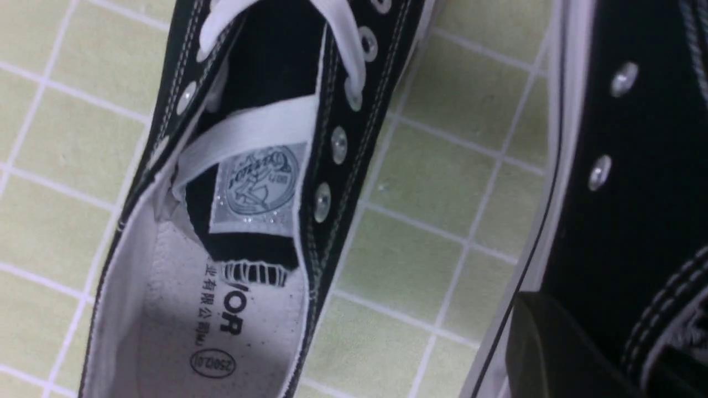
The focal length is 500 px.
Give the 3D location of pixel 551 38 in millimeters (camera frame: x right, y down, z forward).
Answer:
(83, -72, 215)

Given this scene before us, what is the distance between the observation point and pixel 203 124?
0.138 metres

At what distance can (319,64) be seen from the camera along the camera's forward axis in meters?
0.135

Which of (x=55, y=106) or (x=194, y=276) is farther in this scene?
(x=55, y=106)

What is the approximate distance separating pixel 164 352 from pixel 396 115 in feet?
0.430

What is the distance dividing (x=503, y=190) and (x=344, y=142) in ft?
0.330

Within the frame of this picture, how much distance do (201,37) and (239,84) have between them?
0.023 meters

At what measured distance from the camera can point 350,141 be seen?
0.142 m

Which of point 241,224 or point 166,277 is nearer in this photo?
point 241,224

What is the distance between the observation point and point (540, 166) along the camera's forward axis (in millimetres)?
214

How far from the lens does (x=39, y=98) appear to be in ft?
0.695

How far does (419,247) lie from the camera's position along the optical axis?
0.213 metres

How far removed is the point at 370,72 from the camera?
15.2cm

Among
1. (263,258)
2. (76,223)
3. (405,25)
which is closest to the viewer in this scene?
(263,258)

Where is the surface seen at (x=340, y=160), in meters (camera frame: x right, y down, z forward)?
(-0.005, -0.013, 0.138)

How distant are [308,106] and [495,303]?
12.9 centimetres

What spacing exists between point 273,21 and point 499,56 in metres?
0.113

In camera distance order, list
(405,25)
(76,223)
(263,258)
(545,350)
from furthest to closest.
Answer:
(76,223) → (405,25) → (263,258) → (545,350)

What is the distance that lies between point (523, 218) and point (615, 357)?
0.126 meters

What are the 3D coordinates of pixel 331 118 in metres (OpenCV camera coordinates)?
(-0.007, -0.023, 0.132)

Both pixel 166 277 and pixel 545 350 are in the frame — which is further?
pixel 166 277

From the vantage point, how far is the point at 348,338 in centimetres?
21.2

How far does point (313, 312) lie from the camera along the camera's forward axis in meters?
0.140
